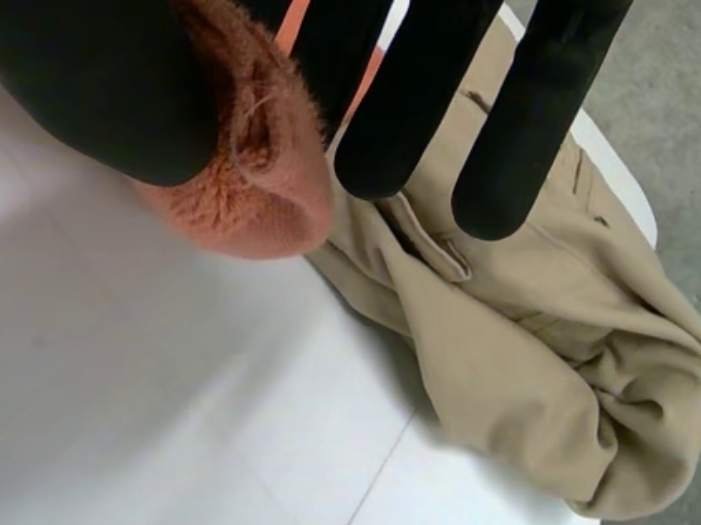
Tell me the distance from the camera to the spot at <643, 403>. Round it. Tell me briefly.
=> 11in.
Tell me the distance from the camera to the spot at <63, 487>. Round it. Tell me briefly.
=> 7in.
Tell me the distance from the camera to the spot at <128, 361>. Round it. Tell me briefly.
=> 8in.
Tell me the distance from the camera to the spot at <101, 171>. Round it. Tell me briefly.
=> 9in.
Tell me the distance from the camera to the spot at <478, 423>. Round it. Tell me briefly.
=> 11in.
Tell me the distance from the camera to the spot at <667, 236>. Round it. Tell me briefly.
=> 27in.
Are the camera and the spot at <421, 255> more than 18in apart?
=> no
